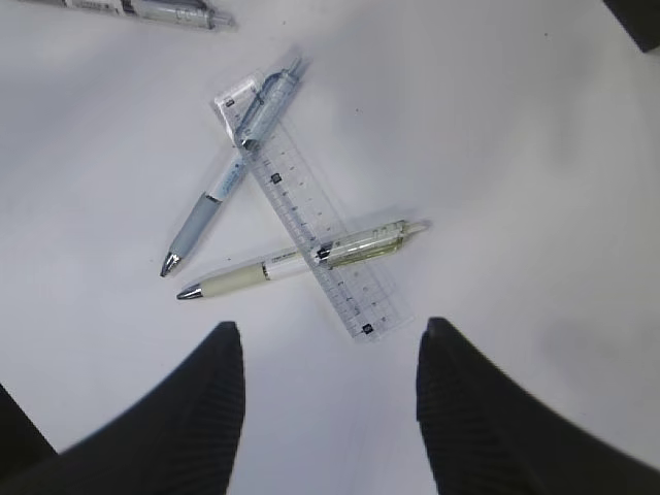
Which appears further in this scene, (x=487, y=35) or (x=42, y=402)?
(x=42, y=402)

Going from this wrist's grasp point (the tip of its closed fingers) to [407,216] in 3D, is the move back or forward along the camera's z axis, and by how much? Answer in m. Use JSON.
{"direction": "forward", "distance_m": 0.174}

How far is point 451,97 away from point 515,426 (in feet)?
0.792

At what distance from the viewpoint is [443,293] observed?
29.6 centimetres

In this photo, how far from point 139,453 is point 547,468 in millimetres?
53

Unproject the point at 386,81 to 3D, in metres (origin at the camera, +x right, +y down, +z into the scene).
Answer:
(0.031, -0.084, 0.290)

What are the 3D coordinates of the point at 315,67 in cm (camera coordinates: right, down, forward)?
(-1.0, -9.3, 29.2)

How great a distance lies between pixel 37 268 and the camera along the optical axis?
31.2cm

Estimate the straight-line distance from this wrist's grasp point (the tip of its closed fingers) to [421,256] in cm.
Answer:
18.3

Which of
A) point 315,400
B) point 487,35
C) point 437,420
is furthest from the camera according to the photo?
point 315,400

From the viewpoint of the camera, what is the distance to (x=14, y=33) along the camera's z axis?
0.991 feet

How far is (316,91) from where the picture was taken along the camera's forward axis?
0.293 metres

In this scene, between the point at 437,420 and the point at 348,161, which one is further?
the point at 348,161

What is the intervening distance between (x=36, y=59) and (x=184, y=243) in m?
0.141

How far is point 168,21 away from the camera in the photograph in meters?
0.291

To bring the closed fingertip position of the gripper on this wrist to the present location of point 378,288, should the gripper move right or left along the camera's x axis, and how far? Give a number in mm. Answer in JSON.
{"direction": "right", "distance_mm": 29}

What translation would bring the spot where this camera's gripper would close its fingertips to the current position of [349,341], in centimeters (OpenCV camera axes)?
(1.1, 4.2, 18.1)

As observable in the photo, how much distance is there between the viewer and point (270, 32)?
0.292m

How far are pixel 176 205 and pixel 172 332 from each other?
0.077 metres

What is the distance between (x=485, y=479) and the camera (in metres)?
0.076

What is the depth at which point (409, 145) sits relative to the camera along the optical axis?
0.957 ft

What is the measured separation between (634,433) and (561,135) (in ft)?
0.581

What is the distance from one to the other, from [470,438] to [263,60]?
256 mm

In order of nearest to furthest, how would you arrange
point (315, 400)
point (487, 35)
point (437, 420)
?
point (437, 420) → point (487, 35) → point (315, 400)

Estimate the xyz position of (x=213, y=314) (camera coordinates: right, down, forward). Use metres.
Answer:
(-0.071, 0.052, 0.307)

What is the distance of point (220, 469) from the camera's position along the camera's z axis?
0.322 feet
